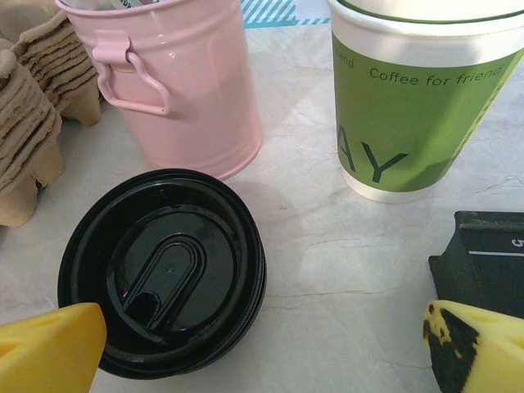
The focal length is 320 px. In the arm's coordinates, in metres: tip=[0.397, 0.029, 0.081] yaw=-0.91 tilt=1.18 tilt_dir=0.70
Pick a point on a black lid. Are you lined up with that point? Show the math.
Black lid: pixel (166, 253)
Going straight down, the gripper lands at: (278, 376)
Error right in the image ≈ -0.051 m
Error up in the image ≈ 0.048 m
Image right, in the arm's axes = (cos(yaw), sin(yaw)) = (cos(-0.91), sin(-0.91)) = (0.614, -0.790)
Image up, in the arm's axes = (-sin(yaw), cos(yaw)) = (0.790, 0.614)
Move = error right * image right + error up * image up = -0.051 * (0.614, -0.790) + 0.048 * (0.790, 0.614) = (0.007, 0.070) m
New position = tip + move = (0.397, 0.029) + (0.007, 0.070) = (0.404, 0.099) m
Distance to move = sqrt(0.007^2 + 0.070^2) = 0.070 m
Lined up (within 0.02 m)? 0.070 >= 0.02, so no
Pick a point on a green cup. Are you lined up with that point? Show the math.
Green cup: pixel (417, 85)
Going straight down, the gripper lands at: (278, 376)
Error right in the image ≈ 0.064 m
Error up in the image ≈ 0.081 m
Image right, in the arm's axes = (cos(yaw), sin(yaw)) = (cos(-0.91), sin(-0.91)) = (0.614, -0.790)
Image up, in the arm's axes = (-sin(yaw), cos(yaw)) = (0.790, 0.614)
Move = error right * image right + error up * image up = 0.064 * (0.614, -0.790) + 0.081 * (0.790, 0.614) = (0.103, -0.001) m
New position = tip + move = (0.397, 0.029) + (0.103, -0.001) = (0.500, 0.028) m
Distance to move = sqrt(0.103^2 + (-0.001)^2) = 0.103 m
Lined up (within 0.02 m)? 0.103 >= 0.02, so no
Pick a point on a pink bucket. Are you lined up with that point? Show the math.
Pink bucket: pixel (169, 57)
Going straight down, the gripper lands at: (278, 376)
Error right in the image ≈ -0.041 m
Error up in the image ≈ 0.115 m
Image right, in the arm's axes = (cos(yaw), sin(yaw)) = (cos(-0.91), sin(-0.91)) = (0.614, -0.790)
Image up, in the arm's axes = (-sin(yaw), cos(yaw)) = (0.790, 0.614)
Move = error right * image right + error up * image up = -0.041 * (0.614, -0.790) + 0.115 * (0.790, 0.614) = (0.066, 0.103) m
New position = tip + move = (0.397, 0.029) + (0.066, 0.103) = (0.463, 0.132) m
Distance to move = sqrt(0.066^2 + 0.103^2) = 0.122 m
Lined up (within 0.02 m)? 0.122 >= 0.02, so no
